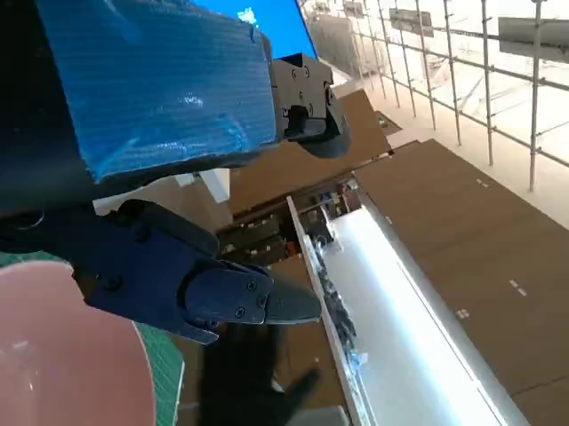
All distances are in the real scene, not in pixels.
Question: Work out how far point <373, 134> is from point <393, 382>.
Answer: about 2.40 m

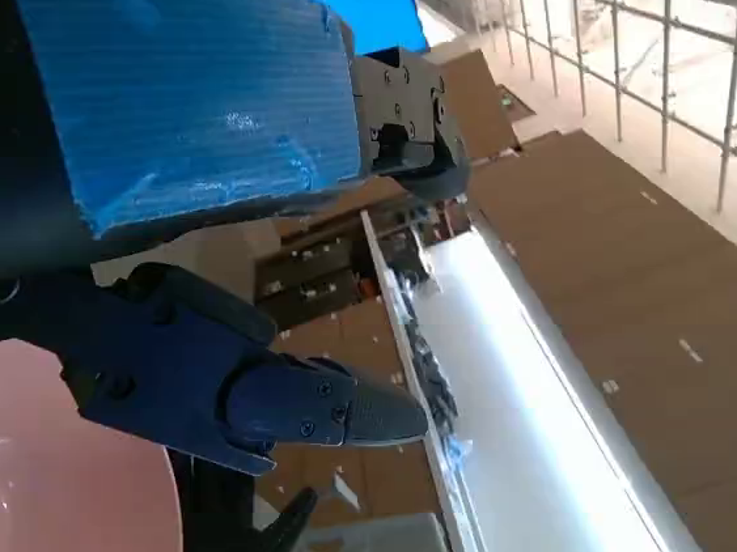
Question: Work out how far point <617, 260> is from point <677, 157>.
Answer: about 1.35 m

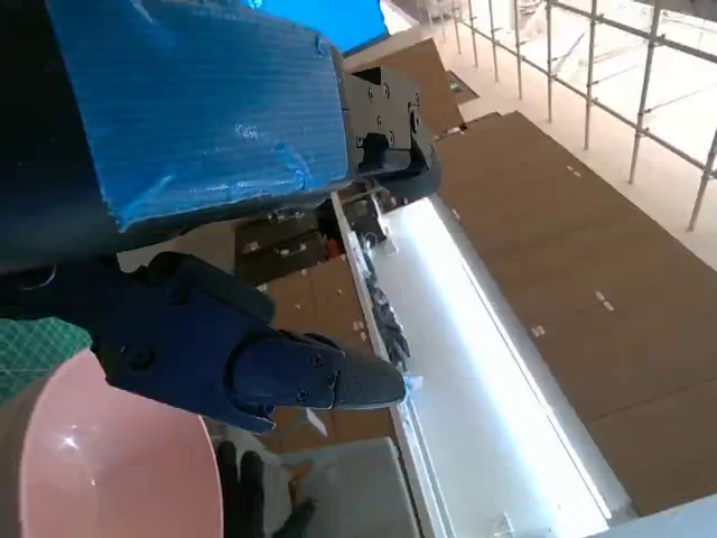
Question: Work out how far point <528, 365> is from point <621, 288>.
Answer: about 0.55 m

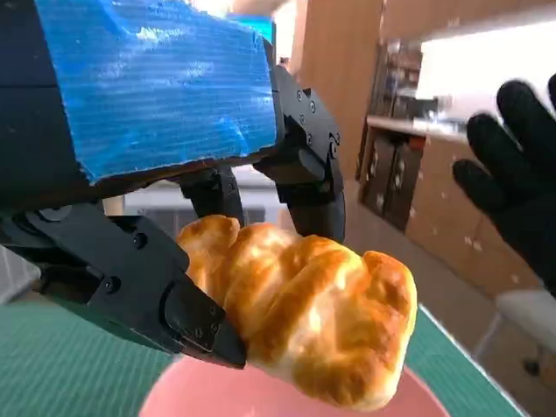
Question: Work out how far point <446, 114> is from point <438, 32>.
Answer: about 0.56 m

